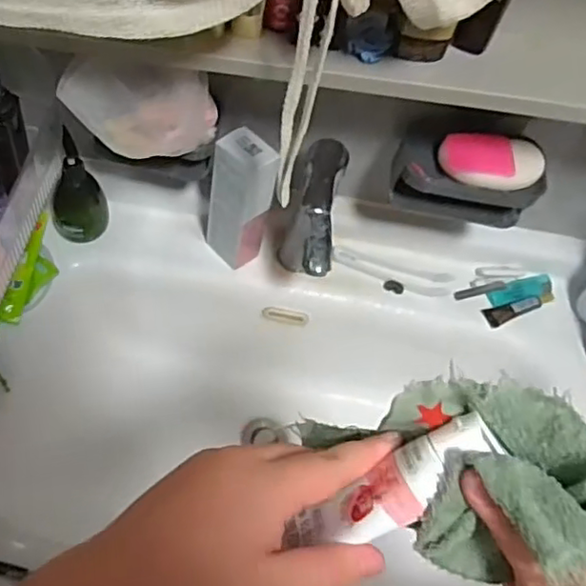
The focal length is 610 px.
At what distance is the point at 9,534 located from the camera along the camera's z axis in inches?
23.48

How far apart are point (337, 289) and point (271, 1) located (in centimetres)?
36.2

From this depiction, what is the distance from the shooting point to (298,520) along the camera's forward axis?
11.88 inches

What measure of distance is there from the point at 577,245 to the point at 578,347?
12.2 centimetres

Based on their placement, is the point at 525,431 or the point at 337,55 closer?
the point at 525,431

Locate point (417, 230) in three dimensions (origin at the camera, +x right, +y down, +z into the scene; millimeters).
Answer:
(143, -80, 788)

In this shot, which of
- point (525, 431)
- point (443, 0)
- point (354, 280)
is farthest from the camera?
point (354, 280)

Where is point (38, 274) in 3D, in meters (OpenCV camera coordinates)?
(-0.302, -0.022, 0.673)

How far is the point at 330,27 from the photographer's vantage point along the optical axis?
41.6 cm

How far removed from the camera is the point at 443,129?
24.80 inches

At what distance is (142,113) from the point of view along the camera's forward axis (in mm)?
563

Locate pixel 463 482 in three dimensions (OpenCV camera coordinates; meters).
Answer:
(0.063, 0.074, 0.263)

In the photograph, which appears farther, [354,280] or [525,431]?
[354,280]

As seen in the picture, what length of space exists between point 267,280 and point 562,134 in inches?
14.75

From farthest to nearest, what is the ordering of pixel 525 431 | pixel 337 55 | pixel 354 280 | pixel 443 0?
pixel 354 280 → pixel 337 55 → pixel 443 0 → pixel 525 431

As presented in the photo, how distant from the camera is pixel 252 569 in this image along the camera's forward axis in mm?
244

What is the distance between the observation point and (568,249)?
2.647 feet

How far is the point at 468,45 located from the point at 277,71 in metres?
0.163

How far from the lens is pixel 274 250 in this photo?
760 millimetres

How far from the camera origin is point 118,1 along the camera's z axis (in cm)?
40.7

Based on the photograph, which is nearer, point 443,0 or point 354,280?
point 443,0

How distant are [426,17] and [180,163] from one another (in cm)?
28.6

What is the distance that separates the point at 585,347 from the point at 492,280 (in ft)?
0.396
